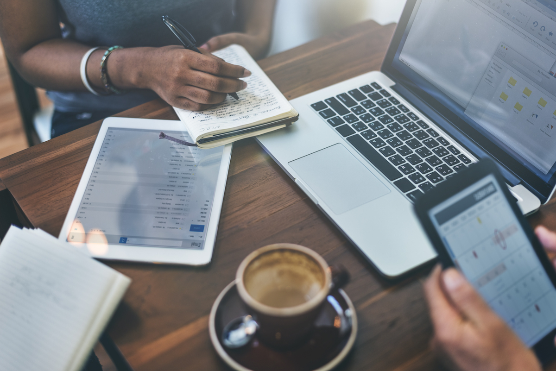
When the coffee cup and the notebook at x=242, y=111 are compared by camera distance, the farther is the notebook.
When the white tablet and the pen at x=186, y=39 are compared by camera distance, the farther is the pen.
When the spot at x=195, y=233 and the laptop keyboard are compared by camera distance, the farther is the laptop keyboard.
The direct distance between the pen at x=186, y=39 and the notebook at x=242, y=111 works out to 14 cm.
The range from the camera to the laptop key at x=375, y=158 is 62 cm.
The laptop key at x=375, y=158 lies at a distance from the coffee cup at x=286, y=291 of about 23 cm.
